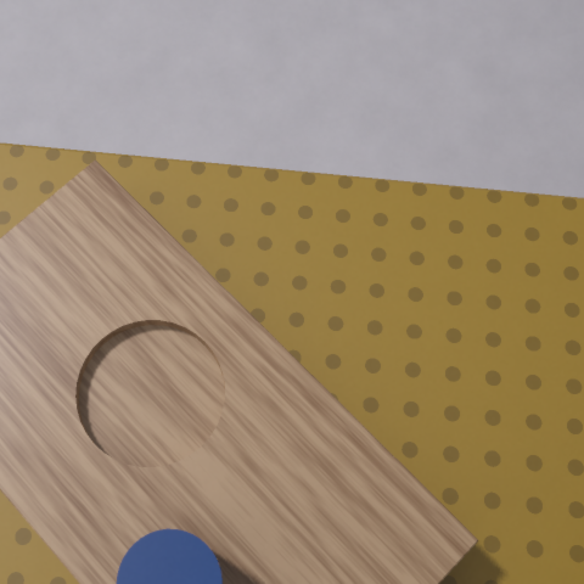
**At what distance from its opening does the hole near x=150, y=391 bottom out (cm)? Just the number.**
0.7

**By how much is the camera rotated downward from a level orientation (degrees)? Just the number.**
71

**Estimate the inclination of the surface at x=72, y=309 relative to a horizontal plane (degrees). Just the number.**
0

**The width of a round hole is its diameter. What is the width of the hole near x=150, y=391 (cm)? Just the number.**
5.4

